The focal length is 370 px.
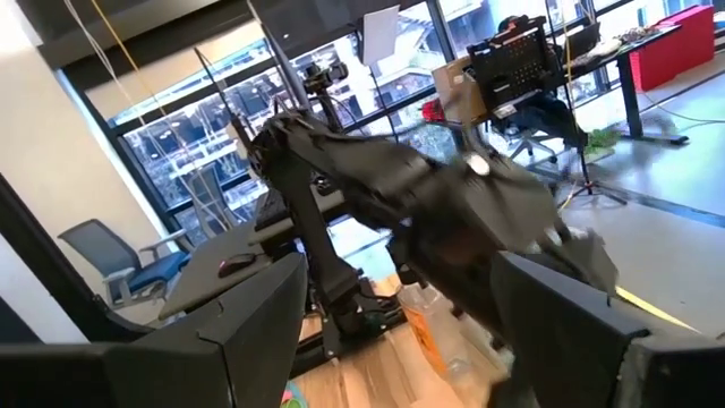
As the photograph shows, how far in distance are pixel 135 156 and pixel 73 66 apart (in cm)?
84.5

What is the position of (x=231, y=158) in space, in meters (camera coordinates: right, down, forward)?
(-1.297, -0.432, 3.454)

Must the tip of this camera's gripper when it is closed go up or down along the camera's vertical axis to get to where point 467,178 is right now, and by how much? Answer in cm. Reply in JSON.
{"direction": "up", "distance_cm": 3.5}

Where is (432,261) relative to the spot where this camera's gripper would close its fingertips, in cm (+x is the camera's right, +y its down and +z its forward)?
(3.7, 2.4, 16.7)

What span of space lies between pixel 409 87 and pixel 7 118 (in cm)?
326.0

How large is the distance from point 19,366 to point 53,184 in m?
3.787

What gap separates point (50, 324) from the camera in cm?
247.4

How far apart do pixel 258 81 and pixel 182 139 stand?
34.68 inches

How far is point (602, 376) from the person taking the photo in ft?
0.207

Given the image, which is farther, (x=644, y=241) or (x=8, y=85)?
(x=8, y=85)

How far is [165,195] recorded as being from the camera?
11.332 ft

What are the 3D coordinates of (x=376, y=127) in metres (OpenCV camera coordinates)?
(0.071, -0.742, 3.574)

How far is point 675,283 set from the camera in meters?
1.568

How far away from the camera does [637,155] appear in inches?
105.32

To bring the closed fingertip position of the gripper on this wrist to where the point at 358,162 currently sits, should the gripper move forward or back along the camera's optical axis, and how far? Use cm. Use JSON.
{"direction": "forward", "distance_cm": 22.3}

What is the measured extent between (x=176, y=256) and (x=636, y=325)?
3460mm

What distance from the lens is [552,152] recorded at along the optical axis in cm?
315.2

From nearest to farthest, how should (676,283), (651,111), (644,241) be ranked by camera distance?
(676,283) → (644,241) → (651,111)

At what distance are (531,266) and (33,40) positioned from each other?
13.298 feet

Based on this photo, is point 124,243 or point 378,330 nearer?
point 378,330

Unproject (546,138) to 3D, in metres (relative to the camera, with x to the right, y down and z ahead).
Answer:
(1.557, -0.572, 3.217)

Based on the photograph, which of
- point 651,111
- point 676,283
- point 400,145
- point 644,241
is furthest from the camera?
point 651,111

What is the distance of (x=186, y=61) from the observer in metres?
3.173

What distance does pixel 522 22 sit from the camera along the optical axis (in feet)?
7.043

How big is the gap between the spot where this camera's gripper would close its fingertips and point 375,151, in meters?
0.242

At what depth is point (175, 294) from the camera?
1.168m
